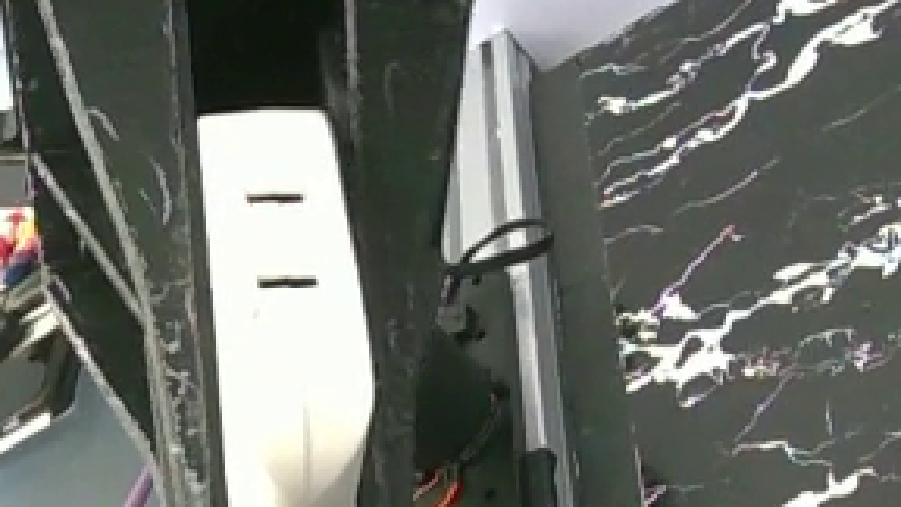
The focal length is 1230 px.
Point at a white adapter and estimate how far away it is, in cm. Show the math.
Location: (283, 339)
Edge pixels: (217, 333), (364, 322)
Apparent span = sqrt((364 - 217)^2 + (333 - 322)^2) = 147 px
True span ≈ 1.7 cm
Distance = focal length * true span / apparent span = 1230 * 1.7 / 147 = 14.2 cm
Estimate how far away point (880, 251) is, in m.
0.50
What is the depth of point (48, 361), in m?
0.92
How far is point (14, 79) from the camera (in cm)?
19.1
